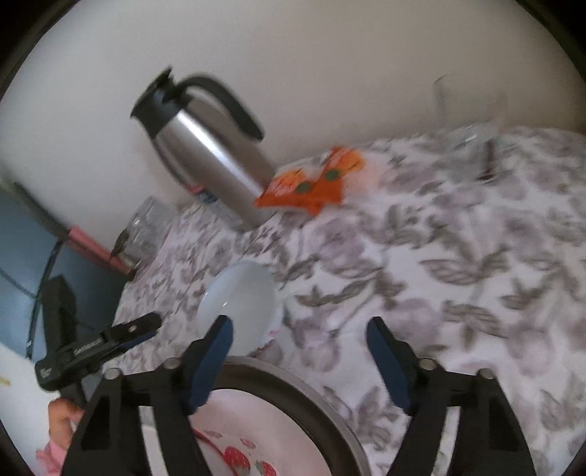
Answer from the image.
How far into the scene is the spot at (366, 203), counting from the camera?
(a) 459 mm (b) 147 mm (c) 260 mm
(c) 260 mm
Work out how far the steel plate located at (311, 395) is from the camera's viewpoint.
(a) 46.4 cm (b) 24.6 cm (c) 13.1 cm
(c) 13.1 cm
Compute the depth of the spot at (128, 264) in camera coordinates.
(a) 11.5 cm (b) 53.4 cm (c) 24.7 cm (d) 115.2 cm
(b) 53.4 cm
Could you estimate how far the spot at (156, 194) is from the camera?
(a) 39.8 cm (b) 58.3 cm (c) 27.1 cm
(b) 58.3 cm
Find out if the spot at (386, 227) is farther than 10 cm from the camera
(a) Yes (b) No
(a) Yes
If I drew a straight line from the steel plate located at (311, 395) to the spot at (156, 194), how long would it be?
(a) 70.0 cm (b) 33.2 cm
(a) 70.0 cm
